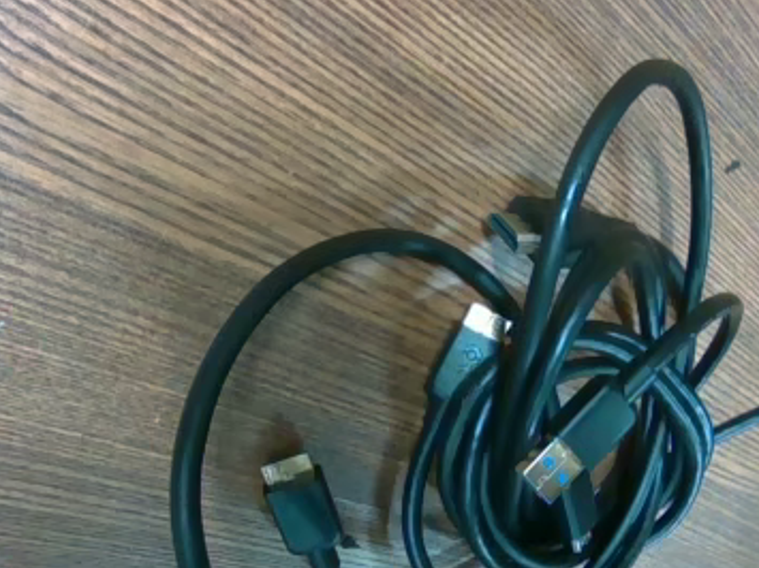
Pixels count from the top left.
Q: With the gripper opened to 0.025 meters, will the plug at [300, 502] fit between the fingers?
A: Yep.
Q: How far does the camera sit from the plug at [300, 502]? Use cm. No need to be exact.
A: 17 centimeters.
